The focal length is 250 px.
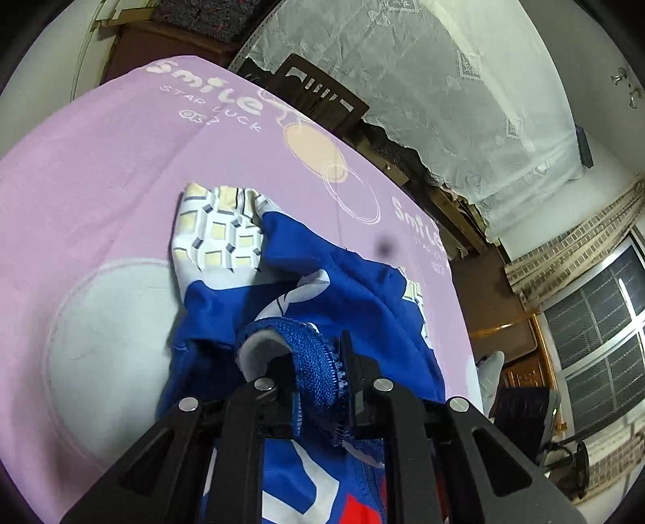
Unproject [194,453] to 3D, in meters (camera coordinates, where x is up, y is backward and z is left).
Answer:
(-0.050, -0.049, 0.036)

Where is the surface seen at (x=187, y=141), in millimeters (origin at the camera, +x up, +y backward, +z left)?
(160, -232, 163)

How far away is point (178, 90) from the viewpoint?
254 mm

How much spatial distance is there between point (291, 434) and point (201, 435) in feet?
0.093

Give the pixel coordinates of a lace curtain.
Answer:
[444,81]

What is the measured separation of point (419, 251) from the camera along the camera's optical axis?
56.6 cm

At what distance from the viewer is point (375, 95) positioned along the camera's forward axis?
83.5cm

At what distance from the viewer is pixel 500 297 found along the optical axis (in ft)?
4.471

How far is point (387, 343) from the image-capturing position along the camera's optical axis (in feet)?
0.550

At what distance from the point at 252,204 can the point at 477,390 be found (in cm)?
58.8

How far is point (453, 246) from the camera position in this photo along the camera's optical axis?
5.081ft

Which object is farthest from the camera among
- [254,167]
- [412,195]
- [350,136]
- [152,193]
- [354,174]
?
[412,195]

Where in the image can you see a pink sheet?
[101,181]

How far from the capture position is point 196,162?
230mm

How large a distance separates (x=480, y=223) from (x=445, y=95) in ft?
2.832

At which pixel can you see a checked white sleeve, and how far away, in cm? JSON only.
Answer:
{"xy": [218, 238], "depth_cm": 19.9}

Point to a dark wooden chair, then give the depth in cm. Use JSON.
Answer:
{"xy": [319, 93], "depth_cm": 72.6}

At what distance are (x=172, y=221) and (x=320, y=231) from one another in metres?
0.189

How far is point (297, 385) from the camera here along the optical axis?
86mm

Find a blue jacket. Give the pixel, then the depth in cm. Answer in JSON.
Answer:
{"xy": [343, 282], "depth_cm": 17.9}

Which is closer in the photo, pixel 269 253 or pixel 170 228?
pixel 170 228

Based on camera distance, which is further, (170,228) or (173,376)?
(170,228)
